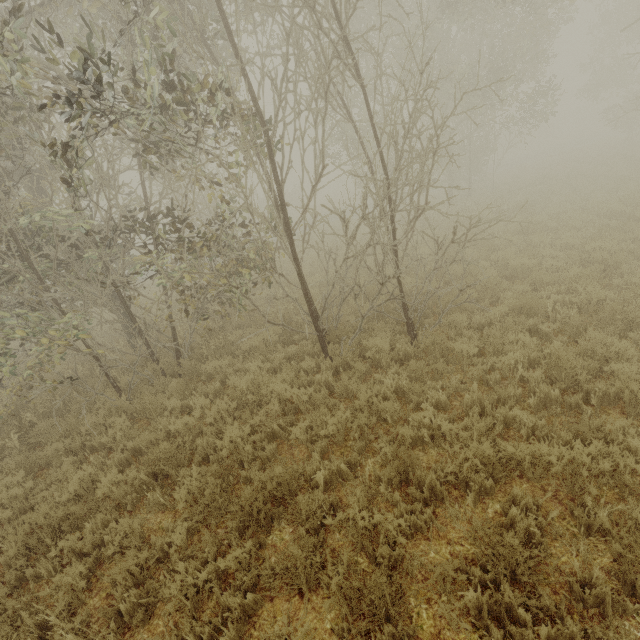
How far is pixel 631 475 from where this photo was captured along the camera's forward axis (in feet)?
11.5

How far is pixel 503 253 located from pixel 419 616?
29.5 ft

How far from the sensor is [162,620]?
3416 mm

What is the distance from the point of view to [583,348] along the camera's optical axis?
5270 mm

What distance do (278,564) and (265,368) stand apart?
3449 mm

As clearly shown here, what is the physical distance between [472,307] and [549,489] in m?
4.62

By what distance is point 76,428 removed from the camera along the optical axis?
6586 millimetres

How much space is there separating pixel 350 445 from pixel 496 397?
232cm

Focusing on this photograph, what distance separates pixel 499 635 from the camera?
2.61m

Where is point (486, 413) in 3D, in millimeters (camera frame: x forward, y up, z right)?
(4750, -1388, 2471)

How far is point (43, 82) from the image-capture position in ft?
32.5

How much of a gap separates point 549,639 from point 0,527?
765 cm

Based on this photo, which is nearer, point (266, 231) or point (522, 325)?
point (522, 325)

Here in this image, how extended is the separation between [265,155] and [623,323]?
7.12 meters

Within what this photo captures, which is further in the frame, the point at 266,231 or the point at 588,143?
the point at 588,143

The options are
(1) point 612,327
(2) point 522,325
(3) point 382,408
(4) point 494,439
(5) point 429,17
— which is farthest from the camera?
(5) point 429,17

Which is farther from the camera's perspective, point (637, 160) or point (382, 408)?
point (637, 160)

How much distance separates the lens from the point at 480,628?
2.87 metres

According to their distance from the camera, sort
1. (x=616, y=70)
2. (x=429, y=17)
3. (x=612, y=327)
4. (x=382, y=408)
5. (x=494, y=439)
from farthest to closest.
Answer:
1. (x=616, y=70)
2. (x=429, y=17)
3. (x=612, y=327)
4. (x=382, y=408)
5. (x=494, y=439)

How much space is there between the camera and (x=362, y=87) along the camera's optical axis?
5332 millimetres

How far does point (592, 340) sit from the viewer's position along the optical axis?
17.9ft

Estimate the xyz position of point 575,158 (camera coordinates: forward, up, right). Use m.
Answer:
(22.05, 11.13, 17.60)

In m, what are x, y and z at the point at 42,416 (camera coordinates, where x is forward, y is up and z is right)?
(7.46, -2.25, -6.47)
